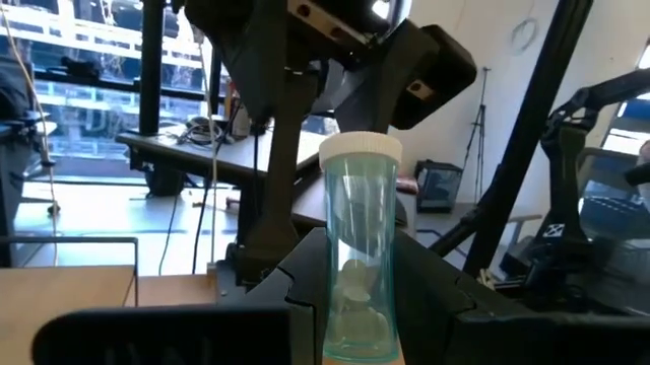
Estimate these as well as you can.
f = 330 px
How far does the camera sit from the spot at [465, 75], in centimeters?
19.4
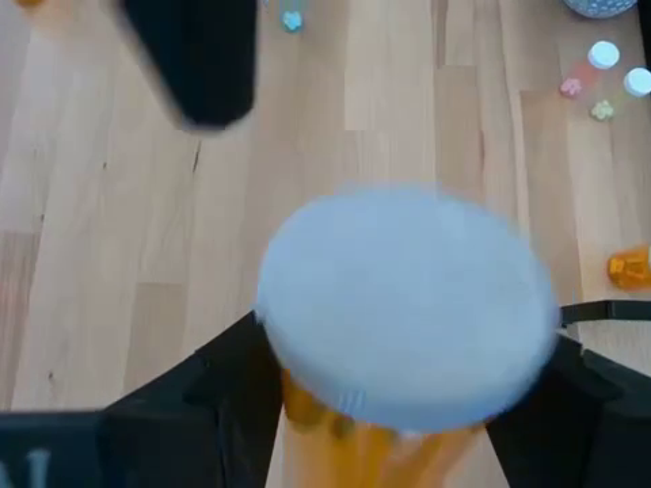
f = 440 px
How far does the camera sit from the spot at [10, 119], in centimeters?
43.8
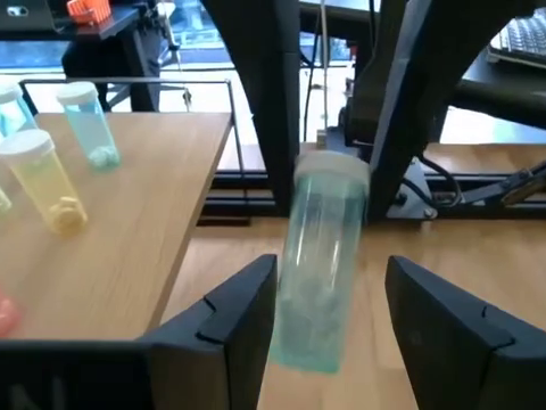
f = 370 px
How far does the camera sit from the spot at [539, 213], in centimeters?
42.6
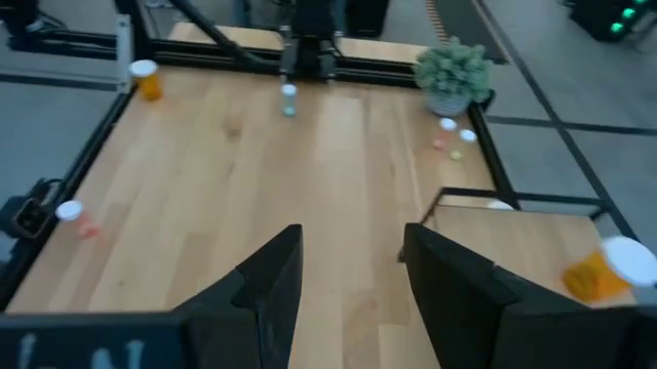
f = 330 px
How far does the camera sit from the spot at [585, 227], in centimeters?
39.0
